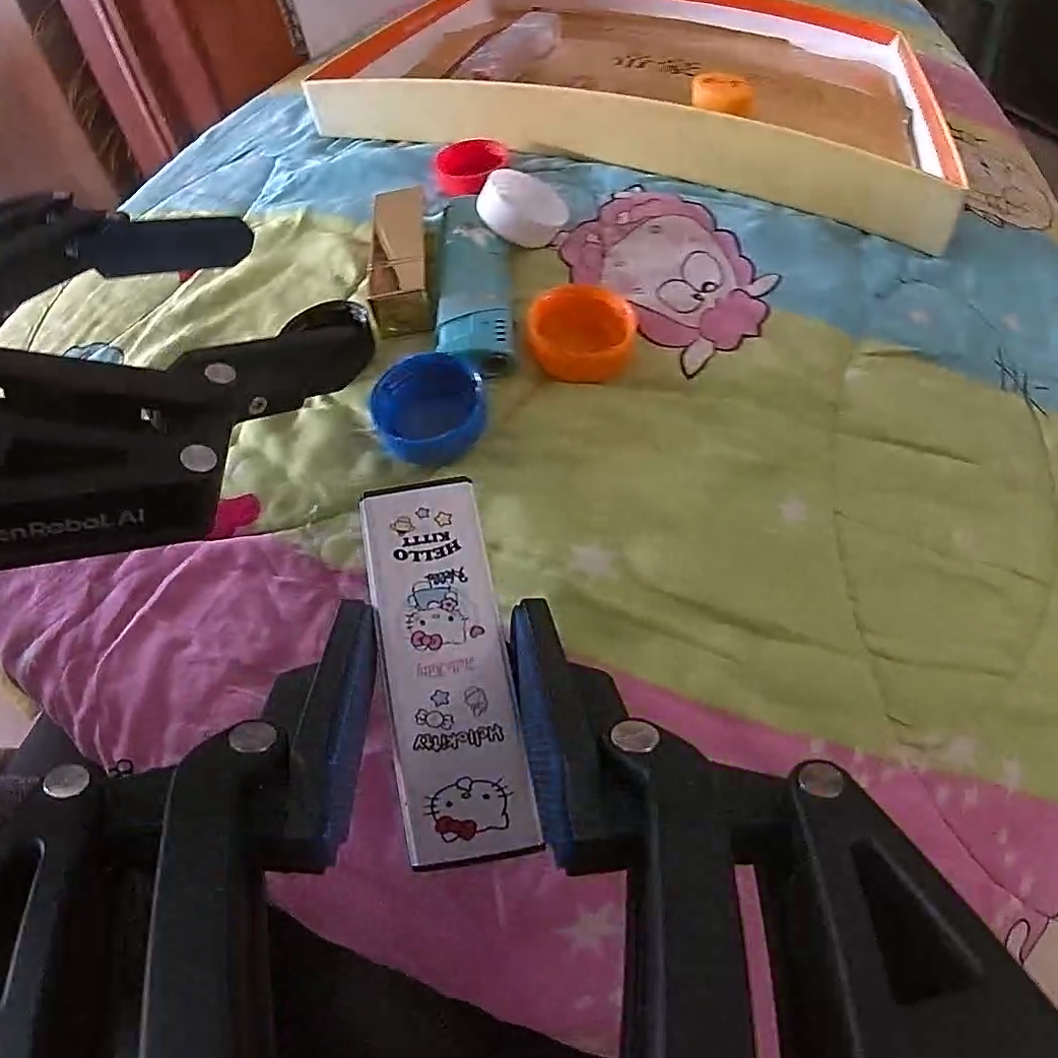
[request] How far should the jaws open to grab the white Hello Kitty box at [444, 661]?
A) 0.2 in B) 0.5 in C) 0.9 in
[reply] C
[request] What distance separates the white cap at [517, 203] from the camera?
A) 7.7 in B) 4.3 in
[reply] A
